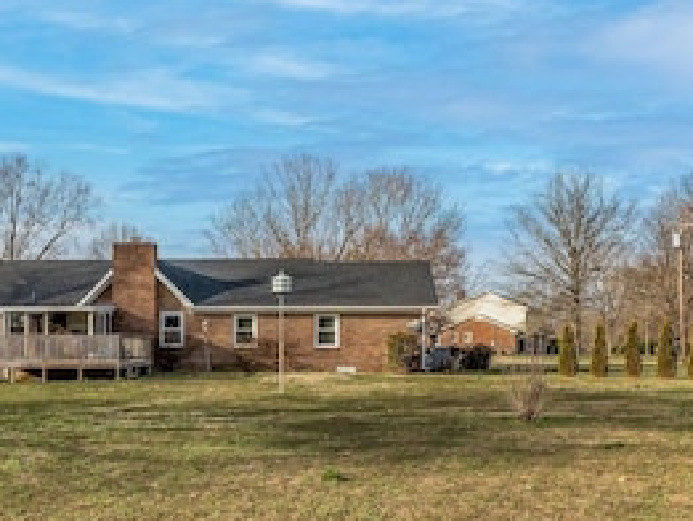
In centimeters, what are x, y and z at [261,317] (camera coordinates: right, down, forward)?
(-285, 191, 3342)

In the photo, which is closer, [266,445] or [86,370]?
[266,445]

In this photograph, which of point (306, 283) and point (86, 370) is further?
point (306, 283)

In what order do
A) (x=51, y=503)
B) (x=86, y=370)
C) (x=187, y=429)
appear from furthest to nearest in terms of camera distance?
(x=86, y=370)
(x=187, y=429)
(x=51, y=503)

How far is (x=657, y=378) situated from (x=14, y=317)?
2067 centimetres

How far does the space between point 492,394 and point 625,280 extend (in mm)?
31392

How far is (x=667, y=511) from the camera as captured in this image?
822 centimetres

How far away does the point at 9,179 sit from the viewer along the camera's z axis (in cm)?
5670

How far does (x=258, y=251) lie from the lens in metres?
58.4

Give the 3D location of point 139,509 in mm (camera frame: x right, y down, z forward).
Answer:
(-1665, 2000, 7862)

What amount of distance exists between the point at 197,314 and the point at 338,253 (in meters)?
25.7

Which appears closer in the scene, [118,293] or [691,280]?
[118,293]

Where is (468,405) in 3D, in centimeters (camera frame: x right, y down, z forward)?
(229, 278, 1952)

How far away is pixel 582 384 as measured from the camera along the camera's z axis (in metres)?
28.9

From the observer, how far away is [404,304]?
33498mm

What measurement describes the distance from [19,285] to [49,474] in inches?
998

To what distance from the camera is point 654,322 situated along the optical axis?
51325 millimetres

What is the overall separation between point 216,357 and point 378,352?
5351mm

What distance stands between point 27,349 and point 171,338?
219 inches

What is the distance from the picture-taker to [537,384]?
16508mm

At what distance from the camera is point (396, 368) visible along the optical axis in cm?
3297

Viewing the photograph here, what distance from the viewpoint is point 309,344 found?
110 feet

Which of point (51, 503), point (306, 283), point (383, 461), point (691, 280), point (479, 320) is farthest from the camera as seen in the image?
point (479, 320)
